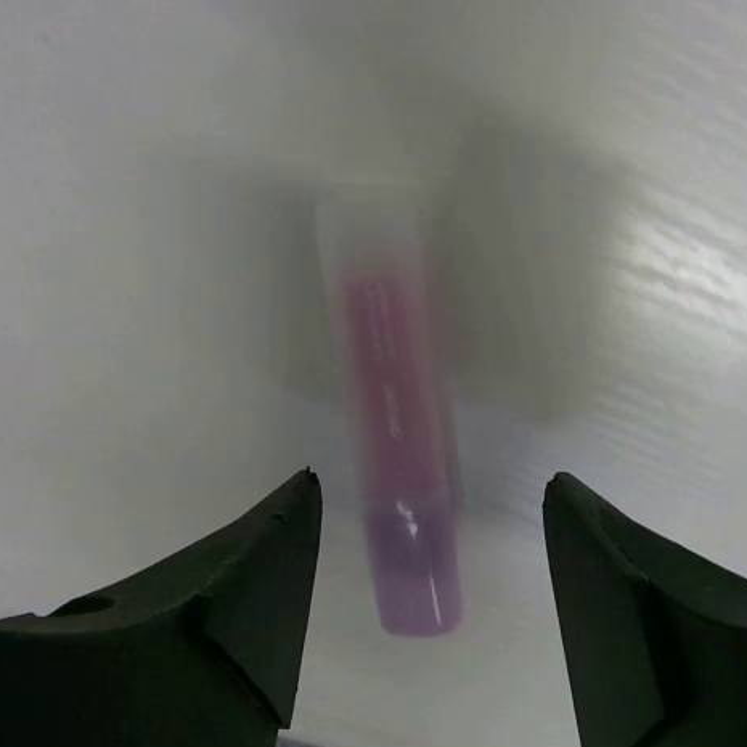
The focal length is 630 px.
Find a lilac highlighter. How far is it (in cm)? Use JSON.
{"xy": [370, 228], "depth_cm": 14.8}
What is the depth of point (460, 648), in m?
0.195
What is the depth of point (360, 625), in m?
0.195
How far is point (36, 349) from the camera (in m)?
0.169
